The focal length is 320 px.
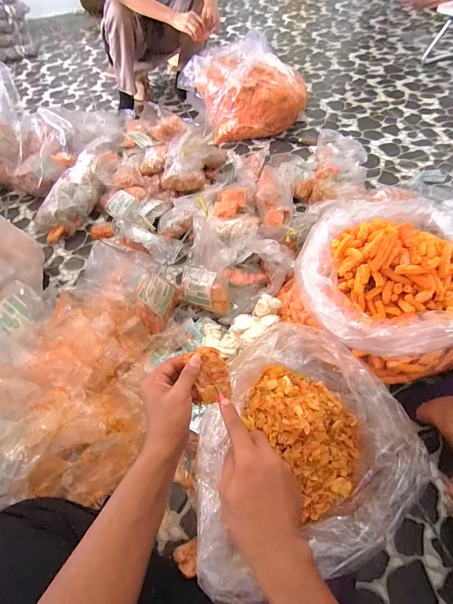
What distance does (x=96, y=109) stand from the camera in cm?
155.5

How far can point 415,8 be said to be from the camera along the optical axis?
1.953 metres

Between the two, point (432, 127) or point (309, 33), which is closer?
point (432, 127)

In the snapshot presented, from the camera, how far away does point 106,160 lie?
3.675 ft

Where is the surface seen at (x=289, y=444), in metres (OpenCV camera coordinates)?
(0.097, 0.218, 0.491)

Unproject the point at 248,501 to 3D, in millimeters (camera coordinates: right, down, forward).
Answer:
(22, 196, 314)

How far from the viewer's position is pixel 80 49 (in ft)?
6.687

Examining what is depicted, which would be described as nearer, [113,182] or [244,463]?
[244,463]

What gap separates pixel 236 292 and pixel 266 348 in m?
0.308

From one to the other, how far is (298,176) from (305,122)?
1.673ft

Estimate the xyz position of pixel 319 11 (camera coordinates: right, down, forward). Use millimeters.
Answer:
(603, -1877, 2067)

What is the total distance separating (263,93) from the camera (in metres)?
1.165

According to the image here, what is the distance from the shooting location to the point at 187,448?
2.124ft

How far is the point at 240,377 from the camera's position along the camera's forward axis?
21.07 inches

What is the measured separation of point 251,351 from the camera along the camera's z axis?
21.05 inches

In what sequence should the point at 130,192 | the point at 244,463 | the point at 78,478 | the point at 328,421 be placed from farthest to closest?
the point at 130,192 → the point at 78,478 → the point at 328,421 → the point at 244,463

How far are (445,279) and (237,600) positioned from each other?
0.591 m

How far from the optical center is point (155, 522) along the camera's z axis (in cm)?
37.4

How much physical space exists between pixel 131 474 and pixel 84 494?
30.2 cm

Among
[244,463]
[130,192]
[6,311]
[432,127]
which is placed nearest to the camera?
[244,463]

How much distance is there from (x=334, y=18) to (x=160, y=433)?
8.523 feet

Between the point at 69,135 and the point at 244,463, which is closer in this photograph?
the point at 244,463

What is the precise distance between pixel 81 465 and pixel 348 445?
1.551 ft
